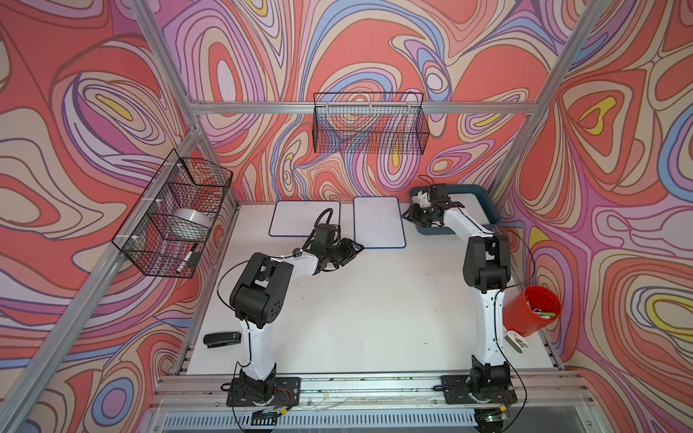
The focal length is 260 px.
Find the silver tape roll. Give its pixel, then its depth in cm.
(185, 224), 70.9 cm
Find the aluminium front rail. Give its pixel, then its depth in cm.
(375, 394), 75.5 cm
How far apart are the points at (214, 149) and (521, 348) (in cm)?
127.1
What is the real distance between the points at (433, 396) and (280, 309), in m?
0.522
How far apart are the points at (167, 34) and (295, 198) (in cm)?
69.7
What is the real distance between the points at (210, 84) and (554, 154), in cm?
113.8
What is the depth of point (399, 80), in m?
0.876
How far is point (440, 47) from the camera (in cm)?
80.4
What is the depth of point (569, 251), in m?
0.798
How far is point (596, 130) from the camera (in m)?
0.713
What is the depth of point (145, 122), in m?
0.729
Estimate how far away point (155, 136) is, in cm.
76.7
